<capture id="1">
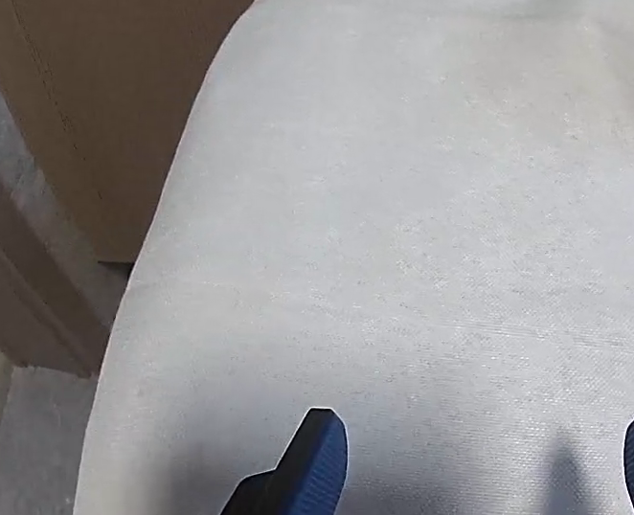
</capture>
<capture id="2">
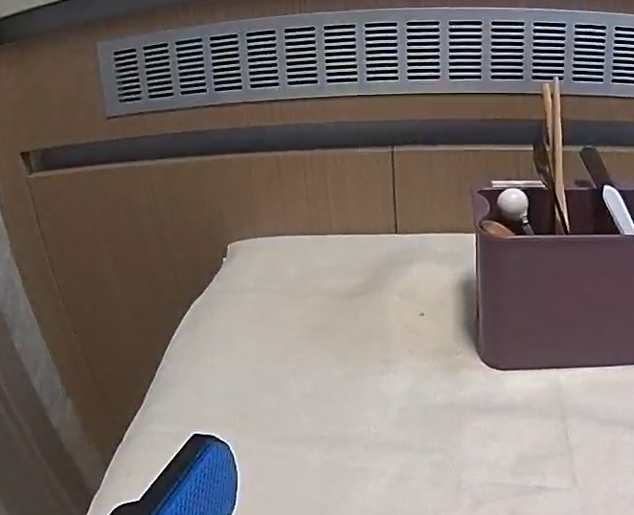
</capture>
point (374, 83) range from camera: 518 millimeters
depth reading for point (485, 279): 355 millimeters
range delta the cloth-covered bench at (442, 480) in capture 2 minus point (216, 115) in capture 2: -260 millimeters
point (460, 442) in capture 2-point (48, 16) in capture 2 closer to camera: Point (460, 442) in capture 2
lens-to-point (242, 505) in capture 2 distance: 311 millimeters
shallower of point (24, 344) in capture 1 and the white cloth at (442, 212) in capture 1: The white cloth at (442, 212) in capture 1
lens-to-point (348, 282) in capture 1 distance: 187 millimeters
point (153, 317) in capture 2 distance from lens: 699 millimeters
